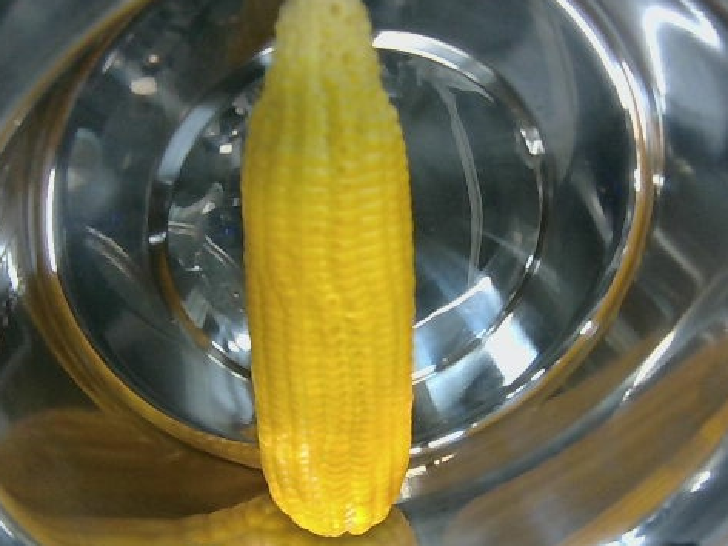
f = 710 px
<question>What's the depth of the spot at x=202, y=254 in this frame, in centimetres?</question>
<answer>Approximately 22.8 centimetres.</answer>
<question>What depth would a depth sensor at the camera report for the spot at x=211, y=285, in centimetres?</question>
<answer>Approximately 23.3 centimetres.</answer>
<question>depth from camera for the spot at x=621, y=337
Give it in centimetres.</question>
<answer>Approximately 24.3 centimetres.</answer>
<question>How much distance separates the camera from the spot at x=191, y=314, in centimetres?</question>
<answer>Approximately 23.6 centimetres.</answer>
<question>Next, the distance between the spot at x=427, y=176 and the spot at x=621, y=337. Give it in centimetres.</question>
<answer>Approximately 8.7 centimetres.</answer>
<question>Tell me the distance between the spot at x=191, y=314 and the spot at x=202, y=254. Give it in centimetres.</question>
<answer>Approximately 2.2 centimetres.</answer>
